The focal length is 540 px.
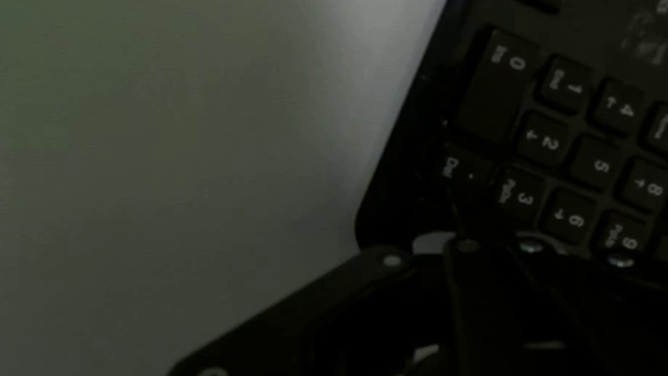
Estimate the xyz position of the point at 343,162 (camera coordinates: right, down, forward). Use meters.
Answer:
(0.003, -0.009, 0.179)

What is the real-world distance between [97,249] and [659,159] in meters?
0.183

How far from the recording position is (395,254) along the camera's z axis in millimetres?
122

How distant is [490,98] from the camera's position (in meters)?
0.163

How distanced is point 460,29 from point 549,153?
4.8cm

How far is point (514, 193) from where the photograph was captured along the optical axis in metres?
0.168

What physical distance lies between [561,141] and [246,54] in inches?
4.06

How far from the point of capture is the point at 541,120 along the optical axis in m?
0.165

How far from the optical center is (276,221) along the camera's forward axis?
18.0 cm

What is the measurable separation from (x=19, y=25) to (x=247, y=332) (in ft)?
0.417

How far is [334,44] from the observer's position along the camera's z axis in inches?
6.80

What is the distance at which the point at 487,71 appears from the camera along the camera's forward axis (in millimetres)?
162

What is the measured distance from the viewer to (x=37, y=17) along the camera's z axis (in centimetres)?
16.5

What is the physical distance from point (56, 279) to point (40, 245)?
12 millimetres

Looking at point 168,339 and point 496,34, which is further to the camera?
point 168,339

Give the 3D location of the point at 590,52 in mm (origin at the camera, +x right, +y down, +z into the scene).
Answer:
(81, -43, 164)

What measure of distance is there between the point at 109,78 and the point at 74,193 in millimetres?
38

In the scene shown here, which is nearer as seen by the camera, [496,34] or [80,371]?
[496,34]

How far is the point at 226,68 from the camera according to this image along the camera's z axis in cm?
17.1

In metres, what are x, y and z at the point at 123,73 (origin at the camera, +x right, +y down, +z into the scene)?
(-0.064, -0.035, 0.169)
